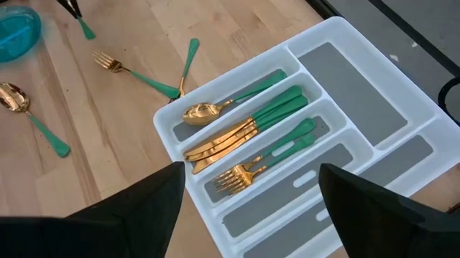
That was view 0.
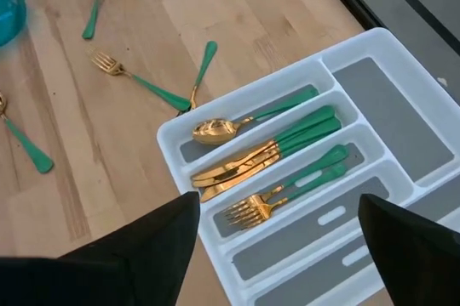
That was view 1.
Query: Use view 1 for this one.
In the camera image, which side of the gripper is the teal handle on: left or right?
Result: left
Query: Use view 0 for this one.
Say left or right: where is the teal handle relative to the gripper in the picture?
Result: left
